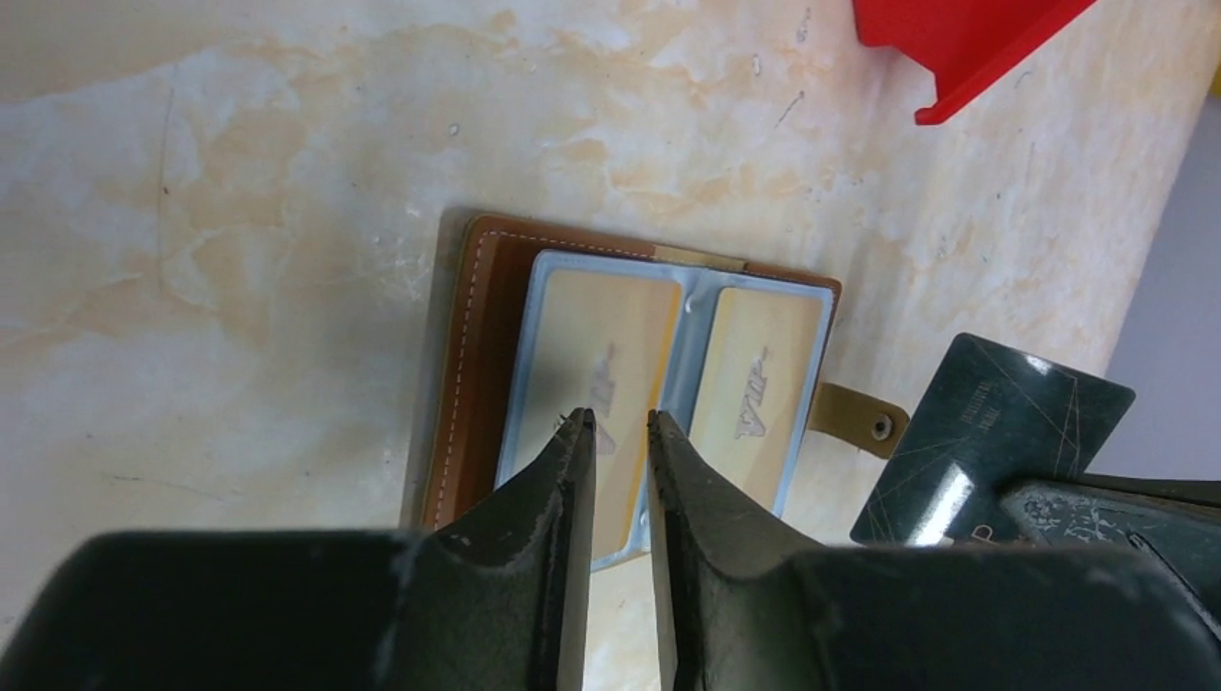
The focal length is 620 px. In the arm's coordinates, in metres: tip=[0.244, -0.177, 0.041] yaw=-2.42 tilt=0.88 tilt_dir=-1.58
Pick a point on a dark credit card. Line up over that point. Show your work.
Dark credit card: pixel (994, 432)
Spot straight below the gripper: (578, 406)
Error right in the picture ≈ 0.123 m
Error up in the picture ≈ -0.022 m
Picture right, in the arm's axes = (cos(yaw), sin(yaw)) = (cos(-2.42), sin(-2.42)) = (-0.751, -0.661)
Picture up, in the arm's axes = (-sin(yaw), cos(yaw)) = (0.661, -0.751)
Move = error right × picture right + error up × picture up = 0.123 × (-0.751, -0.661) + (-0.022) × (0.661, -0.751) = (-0.107, -0.065) m
New position = tip + move = (0.244, -0.177) + (-0.107, -0.065) = (0.137, -0.242) m
Distance to move = √((-0.107)² + (-0.065)²) = 0.125 m
Lined up before moving (within 0.02 m)? 0.125 ≥ 0.02, so no
